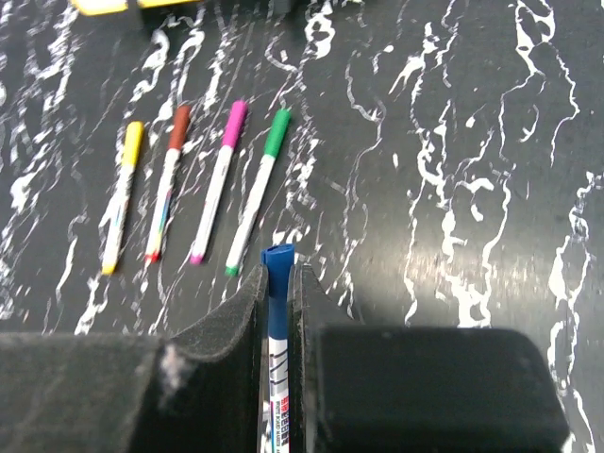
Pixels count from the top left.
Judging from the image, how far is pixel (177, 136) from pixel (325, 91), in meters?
I get 0.136 meters.

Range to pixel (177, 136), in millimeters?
About 332 millimeters.

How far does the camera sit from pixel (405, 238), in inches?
Depth: 10.6 inches.

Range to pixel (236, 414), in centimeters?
Depth: 6.3 centimeters.

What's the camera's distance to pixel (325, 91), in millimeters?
308 millimeters.

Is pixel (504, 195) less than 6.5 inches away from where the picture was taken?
No

